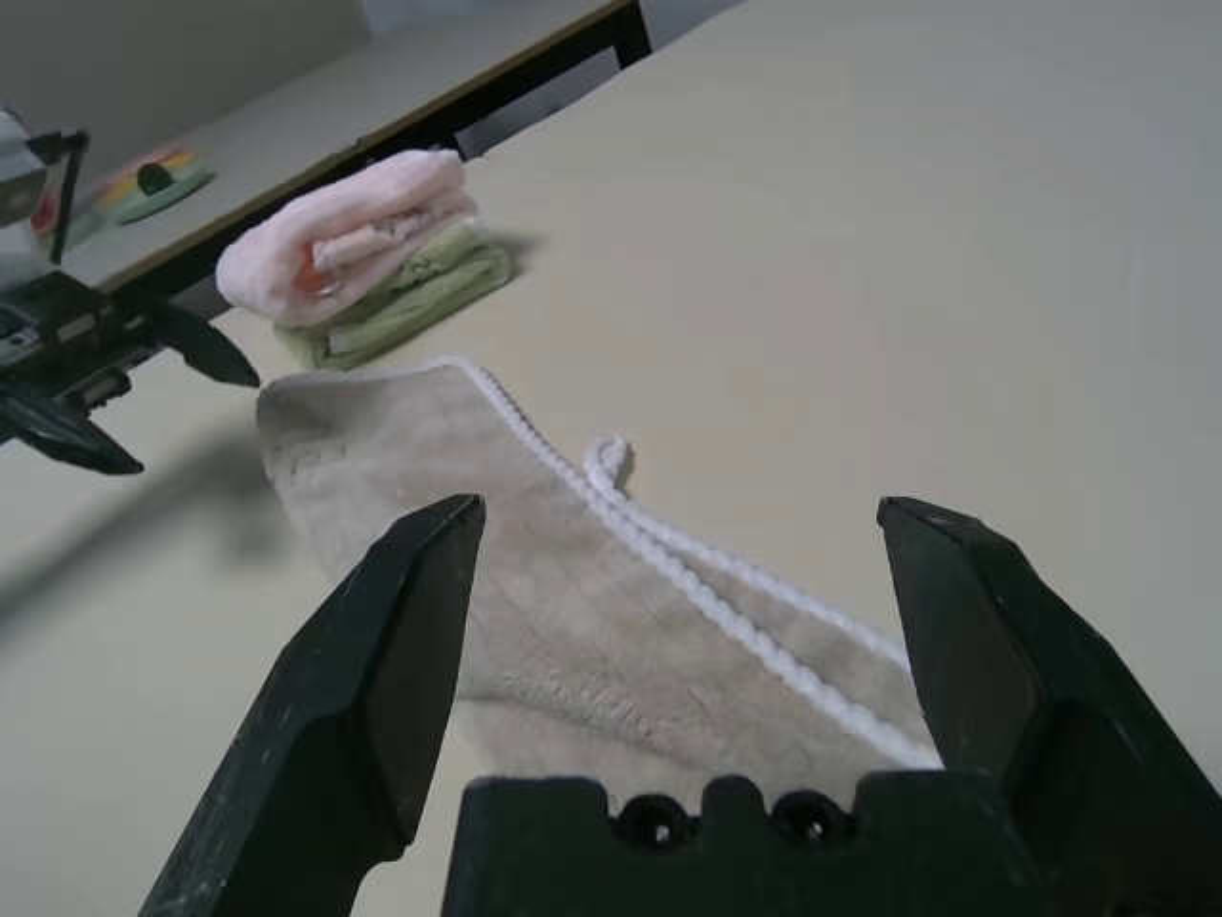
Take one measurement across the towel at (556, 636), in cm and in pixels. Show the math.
True size ≈ 11.7 cm
Opposite edges: (473, 751), (647, 513)
Size in pixels = √((647 − 473)² + (751 − 513)²) = 295 px
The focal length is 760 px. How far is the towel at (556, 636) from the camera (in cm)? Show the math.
Distance from the camera = focal length × true size / size in pixels = 760 × 11.7 / 295 = 30.1 cm
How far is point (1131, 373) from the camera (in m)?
0.293
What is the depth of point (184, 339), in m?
0.394
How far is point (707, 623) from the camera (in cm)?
26.9
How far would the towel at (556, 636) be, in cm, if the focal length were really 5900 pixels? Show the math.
Distance from the camera = focal length × true size / size in pixels = 5900 × 11.7 / 295 = 234.0 cm
